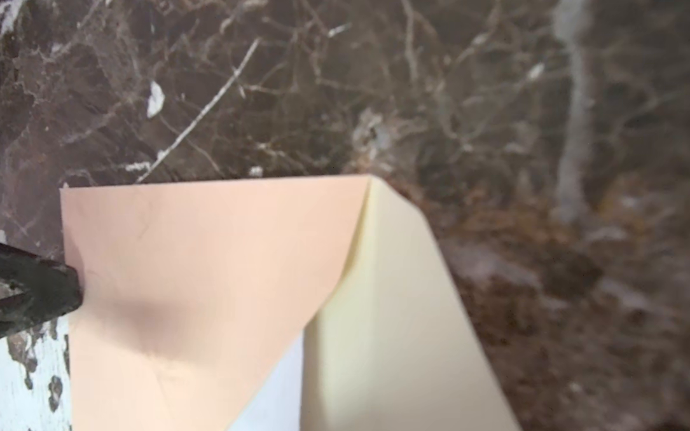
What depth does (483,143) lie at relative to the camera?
0.255 feet

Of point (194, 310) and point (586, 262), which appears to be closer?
point (586, 262)

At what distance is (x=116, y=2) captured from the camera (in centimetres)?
11.8

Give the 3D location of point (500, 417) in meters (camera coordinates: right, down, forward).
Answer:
(0.026, 0.033, 0.076)

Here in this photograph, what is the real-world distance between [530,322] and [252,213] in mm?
58

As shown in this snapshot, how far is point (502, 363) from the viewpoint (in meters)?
0.08

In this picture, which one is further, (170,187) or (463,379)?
(170,187)

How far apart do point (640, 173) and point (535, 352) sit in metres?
0.03

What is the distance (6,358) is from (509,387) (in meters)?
0.19

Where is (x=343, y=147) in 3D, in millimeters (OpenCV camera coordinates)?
(-1, -12, 88)

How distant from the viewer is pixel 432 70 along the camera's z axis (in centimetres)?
8.1

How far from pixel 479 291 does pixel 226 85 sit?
70mm

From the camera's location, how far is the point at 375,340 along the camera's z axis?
3.31 inches

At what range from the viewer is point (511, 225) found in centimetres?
7.6

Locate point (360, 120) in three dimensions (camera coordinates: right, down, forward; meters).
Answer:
(0.002, -0.017, 0.087)

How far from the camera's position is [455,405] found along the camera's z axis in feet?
0.26

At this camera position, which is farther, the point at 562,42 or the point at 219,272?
the point at 219,272

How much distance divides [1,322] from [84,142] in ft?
0.20

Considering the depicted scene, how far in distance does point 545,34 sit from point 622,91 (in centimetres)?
1.3

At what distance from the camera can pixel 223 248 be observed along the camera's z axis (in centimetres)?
10.0

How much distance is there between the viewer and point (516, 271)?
0.07 meters
